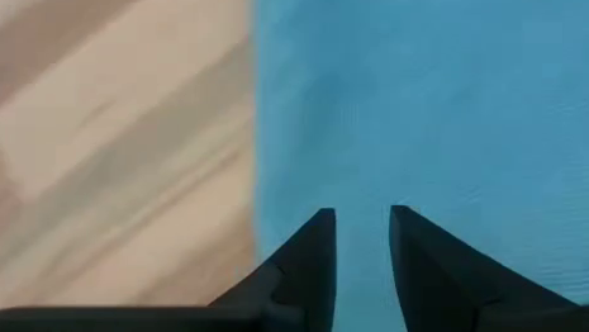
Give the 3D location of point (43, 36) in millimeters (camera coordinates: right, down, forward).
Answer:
(-108, -56, 182)

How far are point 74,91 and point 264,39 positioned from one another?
0.273 ft

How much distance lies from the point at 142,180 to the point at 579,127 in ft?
0.52

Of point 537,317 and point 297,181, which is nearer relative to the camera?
point 537,317

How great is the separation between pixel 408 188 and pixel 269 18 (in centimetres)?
8.5

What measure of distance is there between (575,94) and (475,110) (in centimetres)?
3.4

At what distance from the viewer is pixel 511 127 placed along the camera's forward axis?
0.13 m

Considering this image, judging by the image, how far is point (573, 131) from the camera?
13.0 cm

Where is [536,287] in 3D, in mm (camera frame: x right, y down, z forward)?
(38, 19, 61)

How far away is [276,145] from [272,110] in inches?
0.53

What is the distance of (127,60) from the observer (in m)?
0.17

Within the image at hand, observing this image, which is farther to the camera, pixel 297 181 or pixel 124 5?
pixel 124 5

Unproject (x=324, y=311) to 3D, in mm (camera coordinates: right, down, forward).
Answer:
(5, 26, 73)

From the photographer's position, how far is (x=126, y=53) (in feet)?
0.57

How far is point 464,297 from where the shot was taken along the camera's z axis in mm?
60

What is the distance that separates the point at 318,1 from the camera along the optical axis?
156 mm

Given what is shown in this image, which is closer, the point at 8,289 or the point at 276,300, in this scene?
the point at 276,300

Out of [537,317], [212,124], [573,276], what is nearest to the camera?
[537,317]

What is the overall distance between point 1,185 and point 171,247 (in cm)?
8.0

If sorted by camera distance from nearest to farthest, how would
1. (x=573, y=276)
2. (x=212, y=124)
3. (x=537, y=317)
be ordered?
(x=537, y=317)
(x=573, y=276)
(x=212, y=124)

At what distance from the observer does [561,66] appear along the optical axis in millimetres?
133

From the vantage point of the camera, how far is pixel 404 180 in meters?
0.14

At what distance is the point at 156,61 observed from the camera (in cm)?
17.0
